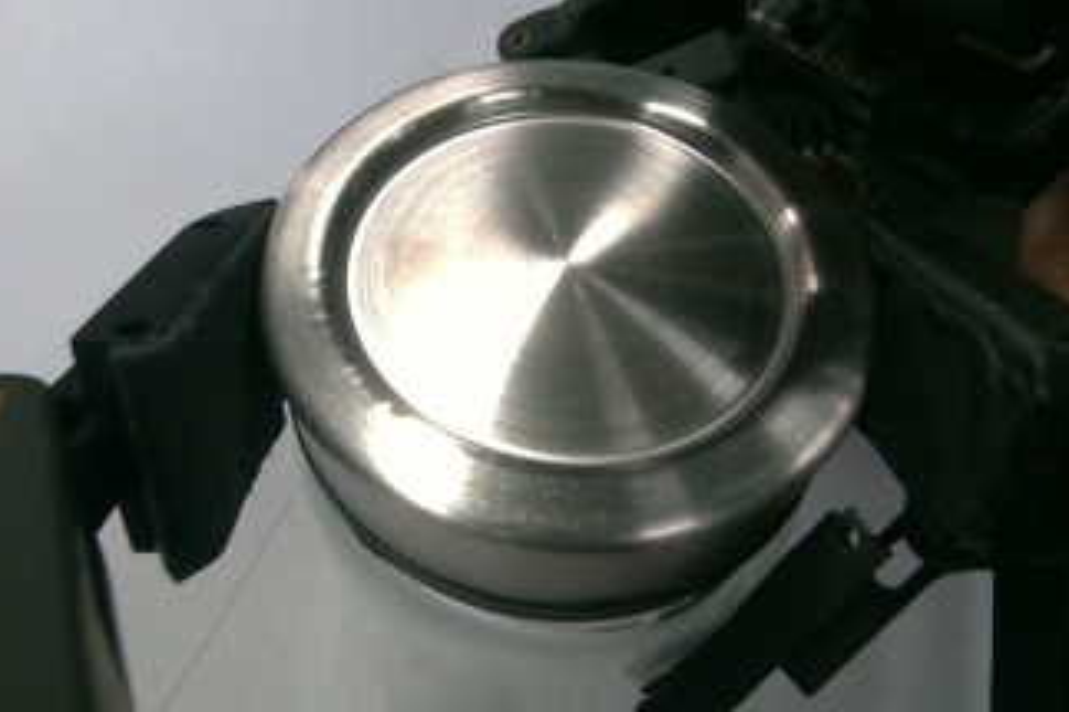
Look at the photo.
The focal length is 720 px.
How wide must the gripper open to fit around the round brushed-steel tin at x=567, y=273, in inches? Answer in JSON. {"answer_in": 2.7}
